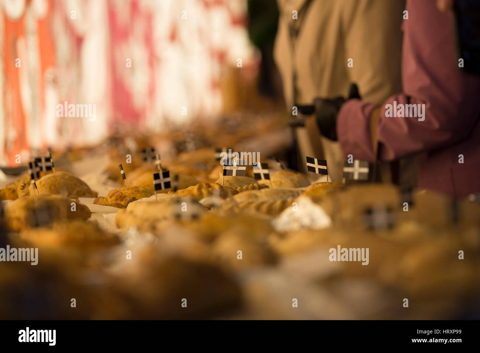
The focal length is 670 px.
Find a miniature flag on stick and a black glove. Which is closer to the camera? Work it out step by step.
Miniature flag on stick: pixel (379, 217), depth ≈ 87.4 cm
Black glove: pixel (331, 112), depth ≈ 162.7 cm
Comparison: 87.4 < 162.7
Closer to the camera: miniature flag on stick
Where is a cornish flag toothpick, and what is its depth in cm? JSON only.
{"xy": [33, 174], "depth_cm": 131.2}
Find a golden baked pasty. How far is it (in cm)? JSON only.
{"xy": [69, 236], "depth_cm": 89.3}
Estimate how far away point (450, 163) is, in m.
1.468
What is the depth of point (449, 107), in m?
1.348
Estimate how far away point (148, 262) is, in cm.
81.3
